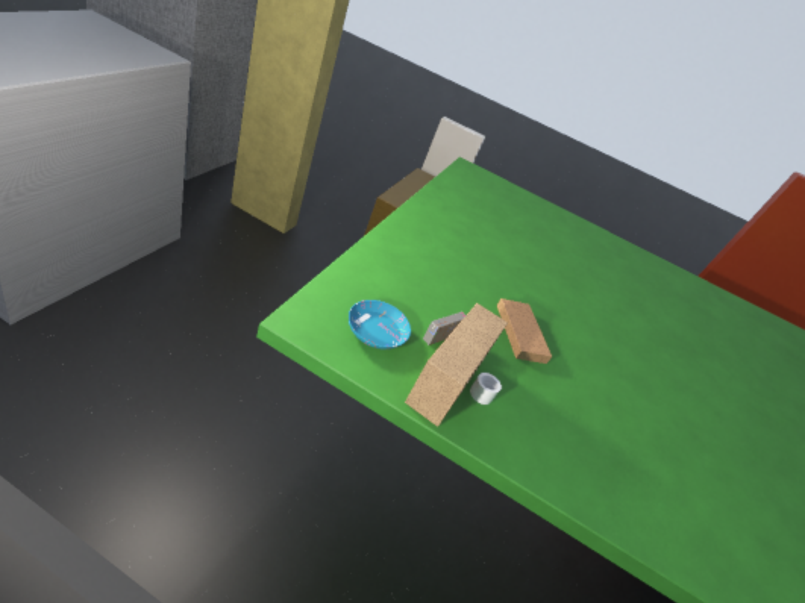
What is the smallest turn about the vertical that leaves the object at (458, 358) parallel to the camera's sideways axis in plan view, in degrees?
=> 59 degrees
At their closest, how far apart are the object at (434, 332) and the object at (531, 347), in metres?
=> 0.092 m
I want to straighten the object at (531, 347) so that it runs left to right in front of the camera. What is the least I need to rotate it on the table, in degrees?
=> 84 degrees
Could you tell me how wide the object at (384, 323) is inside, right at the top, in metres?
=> 0.092 m
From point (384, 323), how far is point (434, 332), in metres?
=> 0.076 m
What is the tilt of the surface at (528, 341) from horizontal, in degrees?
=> 0 degrees
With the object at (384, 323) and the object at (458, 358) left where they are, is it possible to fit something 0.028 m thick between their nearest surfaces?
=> Yes
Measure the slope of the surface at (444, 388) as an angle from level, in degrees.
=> 90 degrees
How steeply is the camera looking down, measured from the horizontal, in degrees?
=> 38 degrees
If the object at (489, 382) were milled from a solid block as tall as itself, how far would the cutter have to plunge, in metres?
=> 0.024 m
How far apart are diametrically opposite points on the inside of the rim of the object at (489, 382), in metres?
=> 0.025 m
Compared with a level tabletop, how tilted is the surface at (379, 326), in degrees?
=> 0 degrees
